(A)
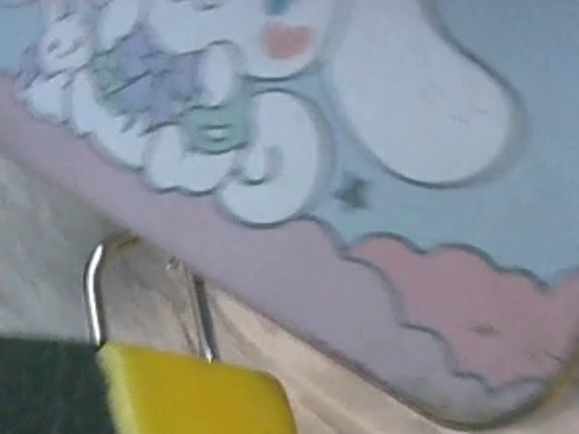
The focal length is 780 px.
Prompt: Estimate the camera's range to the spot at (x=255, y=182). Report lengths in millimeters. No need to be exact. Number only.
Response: 121

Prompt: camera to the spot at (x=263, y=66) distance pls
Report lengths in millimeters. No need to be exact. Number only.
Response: 124

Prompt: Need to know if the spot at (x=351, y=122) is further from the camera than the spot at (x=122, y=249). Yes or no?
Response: No.

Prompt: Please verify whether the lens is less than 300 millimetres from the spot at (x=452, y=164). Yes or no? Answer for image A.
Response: Yes.

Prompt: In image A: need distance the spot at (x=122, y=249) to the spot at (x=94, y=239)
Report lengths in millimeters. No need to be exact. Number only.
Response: 12

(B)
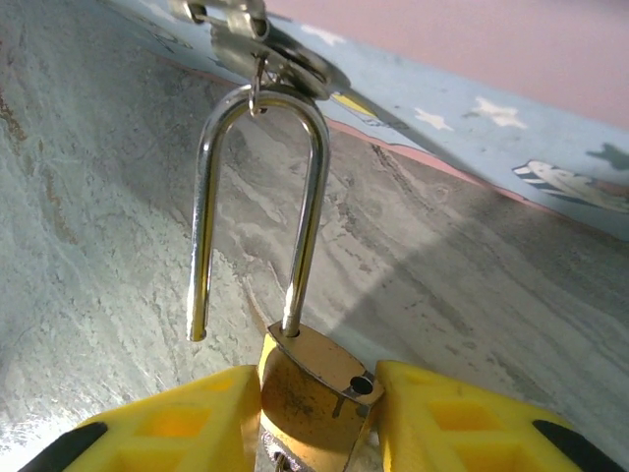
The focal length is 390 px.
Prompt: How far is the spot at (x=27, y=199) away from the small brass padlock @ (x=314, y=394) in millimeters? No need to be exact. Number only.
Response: 145

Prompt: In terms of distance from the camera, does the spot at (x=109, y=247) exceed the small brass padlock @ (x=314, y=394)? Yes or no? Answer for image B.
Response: Yes.

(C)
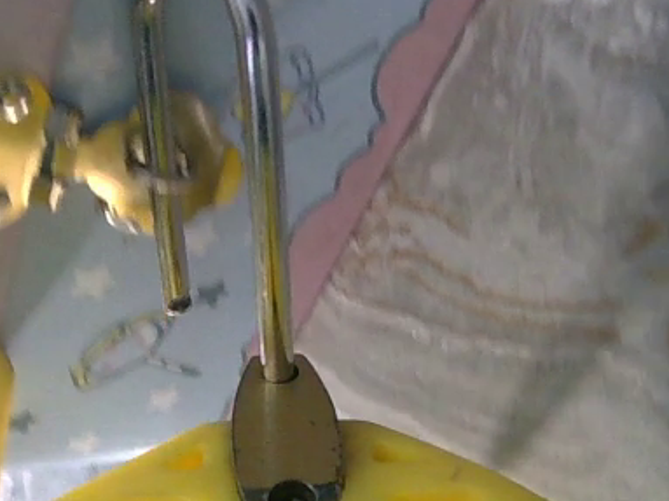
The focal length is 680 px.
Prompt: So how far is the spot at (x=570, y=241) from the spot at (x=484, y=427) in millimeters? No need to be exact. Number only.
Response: 30

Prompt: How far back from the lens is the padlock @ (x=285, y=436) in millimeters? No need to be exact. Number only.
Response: 82

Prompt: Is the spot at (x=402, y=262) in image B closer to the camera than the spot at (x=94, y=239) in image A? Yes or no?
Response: Yes.

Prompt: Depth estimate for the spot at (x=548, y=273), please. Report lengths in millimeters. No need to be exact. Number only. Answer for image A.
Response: 93

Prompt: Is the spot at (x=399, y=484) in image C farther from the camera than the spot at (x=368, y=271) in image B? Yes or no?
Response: No.

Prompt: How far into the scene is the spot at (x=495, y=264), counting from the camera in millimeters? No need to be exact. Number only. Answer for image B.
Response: 87

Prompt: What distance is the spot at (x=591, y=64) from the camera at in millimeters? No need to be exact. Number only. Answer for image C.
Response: 89

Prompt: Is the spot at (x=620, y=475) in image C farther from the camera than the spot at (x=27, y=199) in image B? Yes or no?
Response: No.

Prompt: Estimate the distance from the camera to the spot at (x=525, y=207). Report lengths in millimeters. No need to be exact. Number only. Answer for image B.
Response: 85

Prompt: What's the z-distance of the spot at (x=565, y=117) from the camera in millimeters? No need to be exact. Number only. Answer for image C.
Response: 92

